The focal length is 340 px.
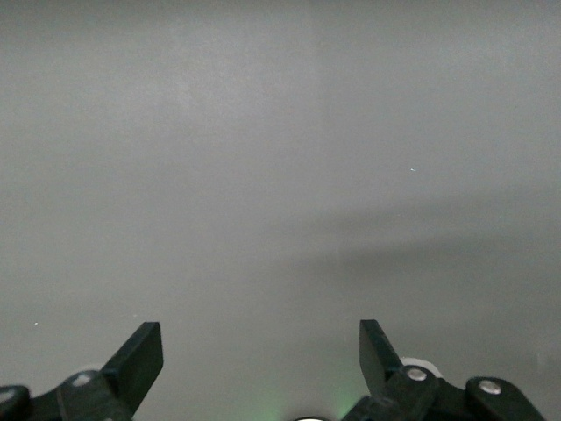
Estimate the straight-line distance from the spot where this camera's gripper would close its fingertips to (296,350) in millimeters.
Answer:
501

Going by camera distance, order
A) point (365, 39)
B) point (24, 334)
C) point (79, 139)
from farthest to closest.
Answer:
point (24, 334) > point (79, 139) > point (365, 39)

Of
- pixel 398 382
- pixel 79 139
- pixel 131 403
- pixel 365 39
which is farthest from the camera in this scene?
pixel 79 139

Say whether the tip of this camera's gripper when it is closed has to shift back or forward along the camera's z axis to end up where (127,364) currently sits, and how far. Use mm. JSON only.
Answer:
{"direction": "back", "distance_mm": 46}

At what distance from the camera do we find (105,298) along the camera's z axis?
23.89 inches

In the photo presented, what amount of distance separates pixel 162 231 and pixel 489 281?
1.894 ft

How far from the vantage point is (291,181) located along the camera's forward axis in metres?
0.559

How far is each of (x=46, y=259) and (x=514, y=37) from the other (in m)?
0.845

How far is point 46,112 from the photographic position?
0.537 m

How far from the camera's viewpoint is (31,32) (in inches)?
20.14

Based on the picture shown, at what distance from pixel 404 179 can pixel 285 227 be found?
0.212 m

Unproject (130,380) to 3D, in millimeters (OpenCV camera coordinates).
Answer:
(-55, 59, 121)

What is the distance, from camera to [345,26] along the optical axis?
507mm

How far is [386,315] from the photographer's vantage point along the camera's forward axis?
2.001 feet

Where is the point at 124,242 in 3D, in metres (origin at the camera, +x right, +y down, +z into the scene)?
(-0.275, 0.049, 0.584)

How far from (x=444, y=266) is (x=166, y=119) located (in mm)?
529

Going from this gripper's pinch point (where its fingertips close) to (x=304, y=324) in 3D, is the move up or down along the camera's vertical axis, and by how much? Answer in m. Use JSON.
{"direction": "down", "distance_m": 0.138}

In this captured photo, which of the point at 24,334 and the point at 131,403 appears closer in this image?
the point at 131,403

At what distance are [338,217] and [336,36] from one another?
280mm

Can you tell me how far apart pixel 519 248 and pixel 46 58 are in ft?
2.726

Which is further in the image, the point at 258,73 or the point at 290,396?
the point at 290,396

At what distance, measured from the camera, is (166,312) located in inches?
24.09

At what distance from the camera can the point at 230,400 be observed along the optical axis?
65.2cm

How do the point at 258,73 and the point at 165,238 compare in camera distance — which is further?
the point at 165,238

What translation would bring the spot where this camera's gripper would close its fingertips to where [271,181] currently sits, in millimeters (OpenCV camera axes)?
(-9, -117, 395)

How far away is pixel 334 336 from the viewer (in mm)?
620

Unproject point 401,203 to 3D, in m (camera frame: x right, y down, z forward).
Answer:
(0.196, -0.019, 0.565)
